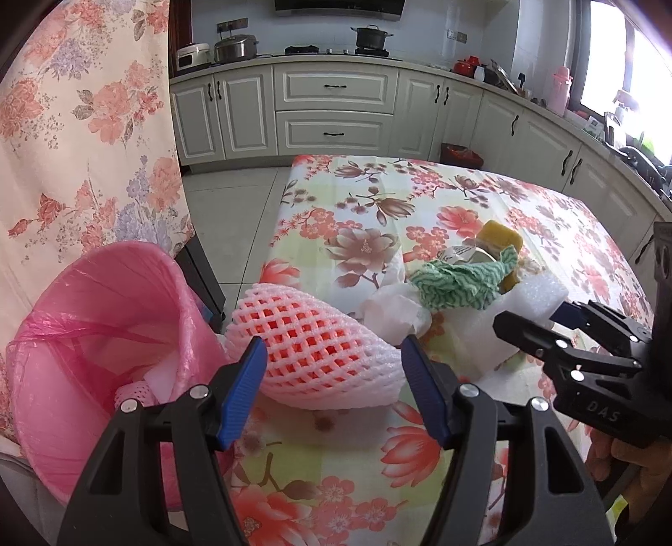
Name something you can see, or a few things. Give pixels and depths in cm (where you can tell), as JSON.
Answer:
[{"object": "pink foam net", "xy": [313, 349]}, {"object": "pink bin bag", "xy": [105, 336]}, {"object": "bench", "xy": [483, 198], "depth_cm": 38.5}]

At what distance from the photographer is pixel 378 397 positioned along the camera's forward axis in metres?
0.134

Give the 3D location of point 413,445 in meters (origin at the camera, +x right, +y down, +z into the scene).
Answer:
(0.060, 0.128, 0.160)

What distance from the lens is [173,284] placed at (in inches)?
6.16

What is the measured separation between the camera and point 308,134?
1480 millimetres

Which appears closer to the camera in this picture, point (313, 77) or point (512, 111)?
point (512, 111)

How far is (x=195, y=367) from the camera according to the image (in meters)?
0.123

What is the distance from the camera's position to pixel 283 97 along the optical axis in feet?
4.201

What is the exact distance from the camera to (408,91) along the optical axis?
1238 mm

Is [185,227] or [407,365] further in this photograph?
[185,227]

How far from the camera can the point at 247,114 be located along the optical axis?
134.6 centimetres

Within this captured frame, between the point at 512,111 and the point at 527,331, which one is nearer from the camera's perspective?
the point at 527,331

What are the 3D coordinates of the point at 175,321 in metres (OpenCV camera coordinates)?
(-0.181, 0.051, 0.253)

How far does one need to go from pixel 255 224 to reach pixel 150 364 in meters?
1.076

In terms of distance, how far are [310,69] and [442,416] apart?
1662 millimetres

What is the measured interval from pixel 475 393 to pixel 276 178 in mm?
1700

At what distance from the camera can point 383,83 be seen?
3.986 feet

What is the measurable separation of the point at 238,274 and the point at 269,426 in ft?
3.165
